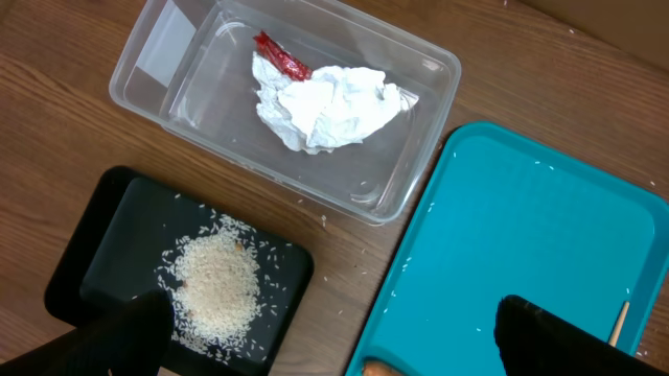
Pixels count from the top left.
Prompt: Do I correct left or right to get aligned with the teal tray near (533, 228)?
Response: Hmm, right.

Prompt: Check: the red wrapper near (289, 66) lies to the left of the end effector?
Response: yep

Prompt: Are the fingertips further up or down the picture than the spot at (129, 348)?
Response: In the picture, the fingertips appear further up.

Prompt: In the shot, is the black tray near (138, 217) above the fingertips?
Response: Yep.

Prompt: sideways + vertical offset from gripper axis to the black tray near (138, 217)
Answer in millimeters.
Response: Shift 247 mm left and 146 mm down.

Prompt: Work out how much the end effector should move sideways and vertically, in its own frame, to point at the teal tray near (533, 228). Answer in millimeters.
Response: Move 248 mm right and 158 mm down.

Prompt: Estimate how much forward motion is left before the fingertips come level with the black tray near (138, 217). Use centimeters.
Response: Estimated 29.2 cm.

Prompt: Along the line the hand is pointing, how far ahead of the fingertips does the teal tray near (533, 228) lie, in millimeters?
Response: 288 mm from the fingertips.

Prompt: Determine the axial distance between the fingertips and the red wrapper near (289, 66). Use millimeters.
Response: 344 mm from the fingertips.

